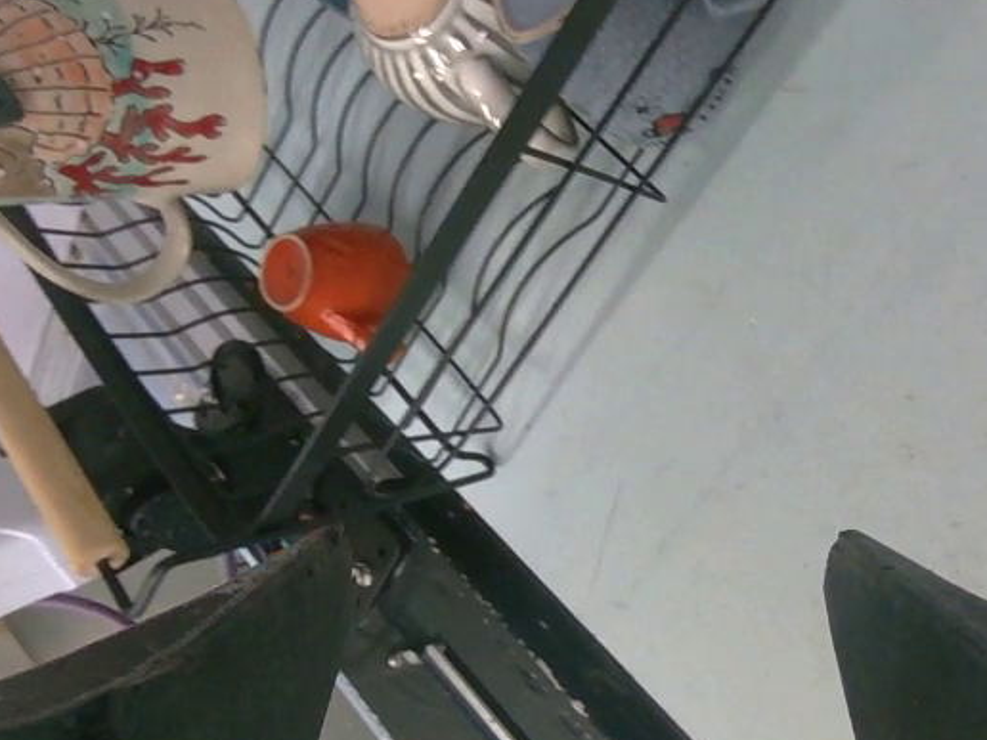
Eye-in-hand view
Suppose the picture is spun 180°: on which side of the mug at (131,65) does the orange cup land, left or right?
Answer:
left
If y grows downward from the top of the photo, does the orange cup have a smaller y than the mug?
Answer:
no
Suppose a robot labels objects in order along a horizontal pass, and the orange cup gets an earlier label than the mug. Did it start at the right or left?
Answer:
right
